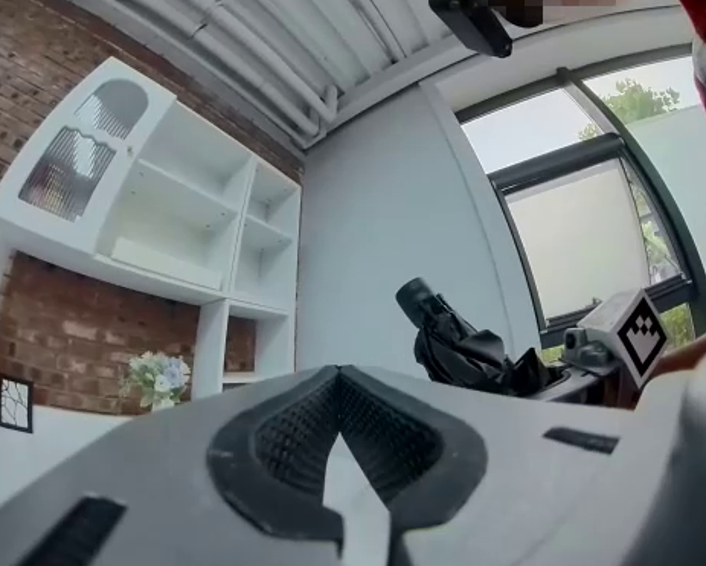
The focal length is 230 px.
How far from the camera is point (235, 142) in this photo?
0.797 m

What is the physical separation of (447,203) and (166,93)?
1.270m

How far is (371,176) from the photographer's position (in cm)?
132.4

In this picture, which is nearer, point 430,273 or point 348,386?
point 348,386

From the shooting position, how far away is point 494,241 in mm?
863

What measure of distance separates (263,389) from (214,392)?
2.332 ft

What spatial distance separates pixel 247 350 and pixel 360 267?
0.704 metres

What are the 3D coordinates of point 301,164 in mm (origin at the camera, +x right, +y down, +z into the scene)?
(-427, -993, 1730)

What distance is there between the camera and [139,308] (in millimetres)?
654

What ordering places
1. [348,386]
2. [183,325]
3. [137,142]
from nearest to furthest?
[348,386]
[137,142]
[183,325]

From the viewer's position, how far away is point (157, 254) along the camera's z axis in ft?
1.648

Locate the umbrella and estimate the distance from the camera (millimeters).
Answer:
(468, 347), 198 millimeters

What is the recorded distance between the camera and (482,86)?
1181 mm

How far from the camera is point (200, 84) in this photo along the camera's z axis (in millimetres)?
945

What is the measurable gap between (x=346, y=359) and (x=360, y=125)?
1.603 m

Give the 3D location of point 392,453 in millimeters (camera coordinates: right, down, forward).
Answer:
(16, 65, 78)

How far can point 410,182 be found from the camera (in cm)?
116.0

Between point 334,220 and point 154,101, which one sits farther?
point 334,220

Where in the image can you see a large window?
(590, 217)
